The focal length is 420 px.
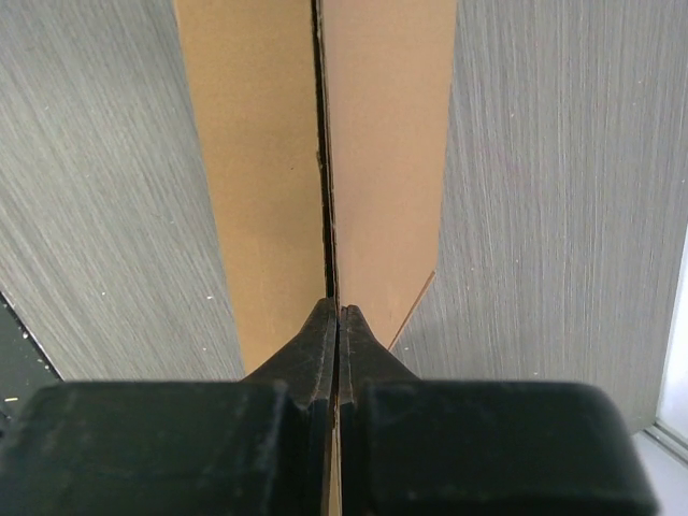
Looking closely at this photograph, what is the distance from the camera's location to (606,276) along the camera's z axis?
1.714 ft

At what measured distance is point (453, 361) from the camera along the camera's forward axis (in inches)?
18.86

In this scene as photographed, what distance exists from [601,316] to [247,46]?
1.873 ft

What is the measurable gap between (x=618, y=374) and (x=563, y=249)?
0.279 metres

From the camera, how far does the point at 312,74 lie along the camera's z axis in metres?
0.141

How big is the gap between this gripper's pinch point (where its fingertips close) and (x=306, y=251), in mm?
29

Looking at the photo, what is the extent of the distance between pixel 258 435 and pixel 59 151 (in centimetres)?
31.3

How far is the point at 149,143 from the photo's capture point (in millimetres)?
291

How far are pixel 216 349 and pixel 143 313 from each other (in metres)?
0.070

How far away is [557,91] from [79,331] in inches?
18.28

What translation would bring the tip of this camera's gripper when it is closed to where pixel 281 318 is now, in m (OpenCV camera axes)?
(-0.025, 0.008, 0.030)

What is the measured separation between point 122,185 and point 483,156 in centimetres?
30.5

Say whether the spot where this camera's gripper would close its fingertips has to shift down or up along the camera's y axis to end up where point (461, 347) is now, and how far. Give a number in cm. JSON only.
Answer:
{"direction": "down", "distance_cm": 8.4}

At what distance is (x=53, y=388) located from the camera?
0.034 meters

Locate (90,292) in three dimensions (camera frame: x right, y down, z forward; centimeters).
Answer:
(-19.2, 2.7, 31.4)

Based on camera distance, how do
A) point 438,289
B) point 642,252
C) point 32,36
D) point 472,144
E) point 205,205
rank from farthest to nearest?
point 642,252 > point 438,289 > point 472,144 > point 205,205 > point 32,36

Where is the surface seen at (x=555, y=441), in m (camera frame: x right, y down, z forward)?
(0.016, 0.014, 0.032)

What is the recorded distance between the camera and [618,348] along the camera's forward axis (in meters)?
0.593

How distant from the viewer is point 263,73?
0.470 feet

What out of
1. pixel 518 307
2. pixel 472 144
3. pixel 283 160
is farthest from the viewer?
pixel 518 307

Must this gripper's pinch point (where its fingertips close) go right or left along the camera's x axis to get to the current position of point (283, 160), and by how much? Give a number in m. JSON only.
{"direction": "left", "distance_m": 0.020}

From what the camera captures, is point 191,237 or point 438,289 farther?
point 438,289

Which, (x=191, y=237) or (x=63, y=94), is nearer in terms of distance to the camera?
(x=63, y=94)

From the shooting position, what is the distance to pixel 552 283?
0.490 meters

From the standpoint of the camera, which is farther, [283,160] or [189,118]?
[189,118]

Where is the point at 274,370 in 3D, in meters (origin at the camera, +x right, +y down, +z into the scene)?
(-0.014, 0.022, 0.084)

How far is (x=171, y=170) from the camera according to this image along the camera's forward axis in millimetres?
302
